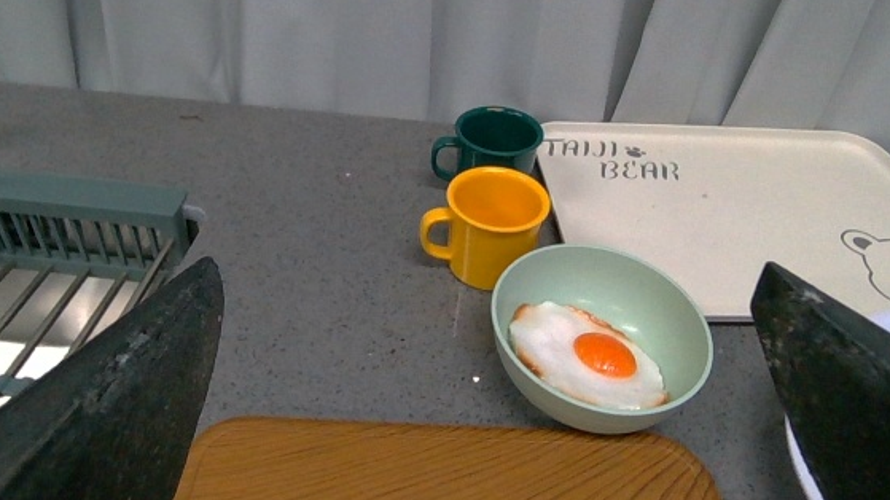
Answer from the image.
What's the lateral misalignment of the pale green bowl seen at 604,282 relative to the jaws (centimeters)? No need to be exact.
right by 12 cm

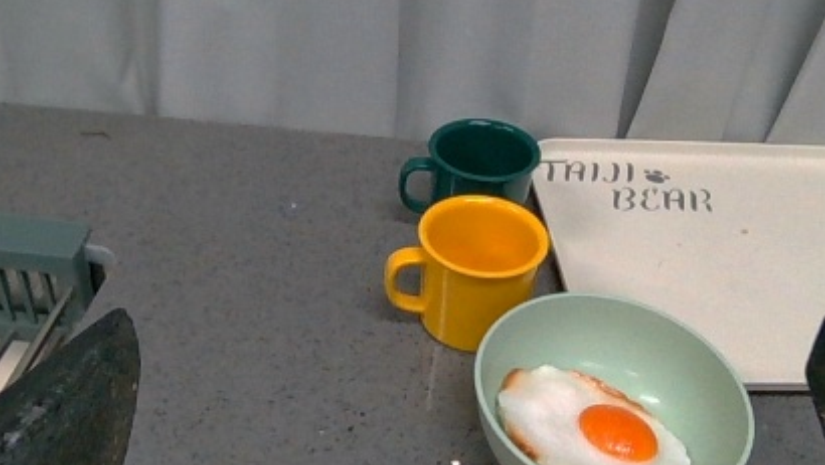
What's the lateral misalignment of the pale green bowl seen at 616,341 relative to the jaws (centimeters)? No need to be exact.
right by 11 cm

